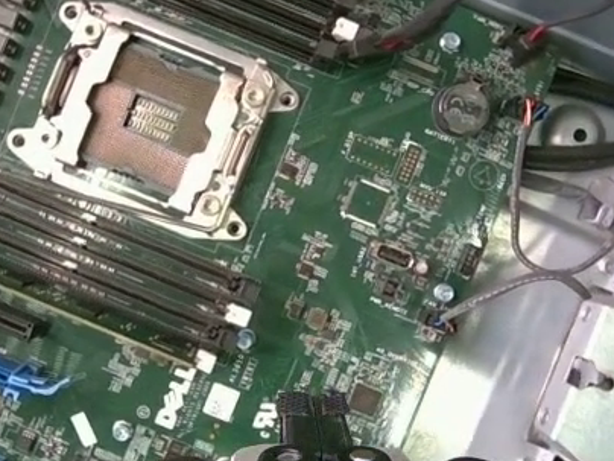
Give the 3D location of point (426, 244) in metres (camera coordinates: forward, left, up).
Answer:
(0.246, -0.048, -0.006)

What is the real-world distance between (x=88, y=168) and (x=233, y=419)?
11.7cm

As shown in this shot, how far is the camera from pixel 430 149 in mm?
246

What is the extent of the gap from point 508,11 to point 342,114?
7.8cm

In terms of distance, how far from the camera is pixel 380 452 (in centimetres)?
11.4

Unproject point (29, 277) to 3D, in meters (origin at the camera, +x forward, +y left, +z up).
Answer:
(0.227, 0.108, -0.018)

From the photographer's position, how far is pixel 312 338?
243mm

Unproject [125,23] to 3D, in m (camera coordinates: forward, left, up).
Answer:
(0.237, 0.073, 0.083)

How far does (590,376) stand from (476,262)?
84mm

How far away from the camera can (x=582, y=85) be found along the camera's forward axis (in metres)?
0.264

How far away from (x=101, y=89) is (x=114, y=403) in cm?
12.7

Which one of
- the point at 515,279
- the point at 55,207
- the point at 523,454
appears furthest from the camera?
the point at 523,454

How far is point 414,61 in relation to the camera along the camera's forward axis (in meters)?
0.246

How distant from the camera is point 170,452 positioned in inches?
9.44

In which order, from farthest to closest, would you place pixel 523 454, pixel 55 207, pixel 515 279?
pixel 523 454, pixel 55 207, pixel 515 279

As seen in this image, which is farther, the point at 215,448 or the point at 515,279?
the point at 215,448

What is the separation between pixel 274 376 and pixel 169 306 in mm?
51

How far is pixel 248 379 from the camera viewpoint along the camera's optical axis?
241 millimetres

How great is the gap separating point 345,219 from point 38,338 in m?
0.133

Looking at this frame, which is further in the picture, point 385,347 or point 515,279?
point 385,347

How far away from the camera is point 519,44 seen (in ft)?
0.761

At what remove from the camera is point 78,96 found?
0.761 ft

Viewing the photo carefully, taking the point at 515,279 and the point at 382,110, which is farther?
the point at 382,110
